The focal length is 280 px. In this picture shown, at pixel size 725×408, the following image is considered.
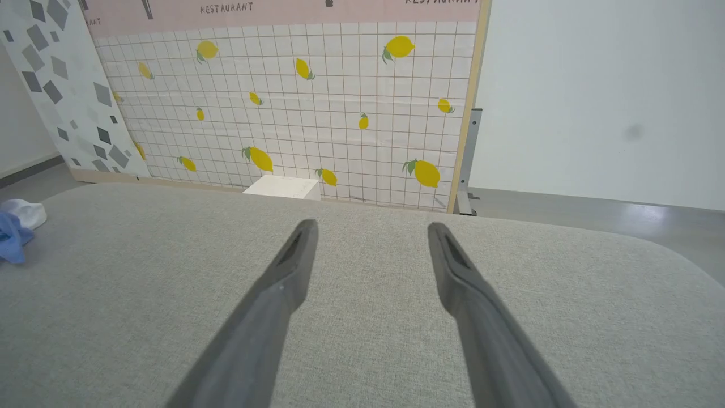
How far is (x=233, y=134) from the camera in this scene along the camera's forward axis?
0.995 metres

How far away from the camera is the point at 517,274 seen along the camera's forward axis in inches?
12.00

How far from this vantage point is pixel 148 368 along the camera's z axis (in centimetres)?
21.7

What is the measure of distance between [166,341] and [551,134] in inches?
43.68

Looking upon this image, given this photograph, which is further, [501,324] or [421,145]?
[421,145]

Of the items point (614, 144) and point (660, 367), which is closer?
point (660, 367)

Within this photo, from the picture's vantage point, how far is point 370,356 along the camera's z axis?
0.225 metres

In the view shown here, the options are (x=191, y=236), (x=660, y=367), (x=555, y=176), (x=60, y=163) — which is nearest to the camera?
(x=660, y=367)

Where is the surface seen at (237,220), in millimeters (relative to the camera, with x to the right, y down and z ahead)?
(-179, 26, 398)

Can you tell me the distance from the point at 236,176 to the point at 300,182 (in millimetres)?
293

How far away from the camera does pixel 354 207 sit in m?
0.441

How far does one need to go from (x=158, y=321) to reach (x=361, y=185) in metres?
0.766

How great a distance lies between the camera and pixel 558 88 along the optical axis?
85.3cm

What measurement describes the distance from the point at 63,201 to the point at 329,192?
68.9cm

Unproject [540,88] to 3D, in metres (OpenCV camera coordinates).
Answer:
(0.555, -0.357, 0.867)

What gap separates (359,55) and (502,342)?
0.832m

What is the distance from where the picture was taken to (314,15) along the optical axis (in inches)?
29.37

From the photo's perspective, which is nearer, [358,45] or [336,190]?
[358,45]

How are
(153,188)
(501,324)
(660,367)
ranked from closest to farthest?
(501,324) < (660,367) < (153,188)

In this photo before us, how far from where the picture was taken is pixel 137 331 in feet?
0.799

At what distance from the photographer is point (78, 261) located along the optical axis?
0.324 meters

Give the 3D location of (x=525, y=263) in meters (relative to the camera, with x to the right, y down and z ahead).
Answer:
(0.188, 0.071, 0.321)

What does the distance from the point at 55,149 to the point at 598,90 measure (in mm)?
2665
